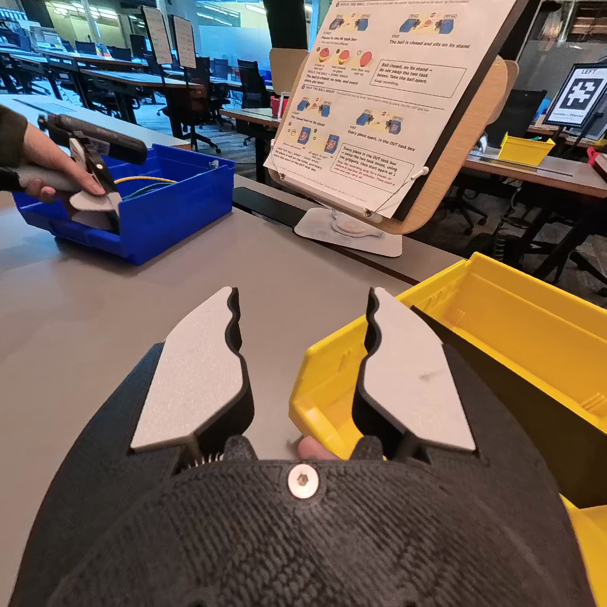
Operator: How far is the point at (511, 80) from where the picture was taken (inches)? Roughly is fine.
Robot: 30 in, roughly.
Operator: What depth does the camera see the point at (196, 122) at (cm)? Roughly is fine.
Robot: I'd say 322 cm.
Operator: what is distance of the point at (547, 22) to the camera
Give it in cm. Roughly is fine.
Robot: About 408 cm from the camera.
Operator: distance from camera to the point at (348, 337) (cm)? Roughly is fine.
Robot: The depth is 20 cm.
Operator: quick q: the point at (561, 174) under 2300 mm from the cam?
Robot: Yes
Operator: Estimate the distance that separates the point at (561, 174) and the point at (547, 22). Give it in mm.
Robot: Best guess: 5503 mm.
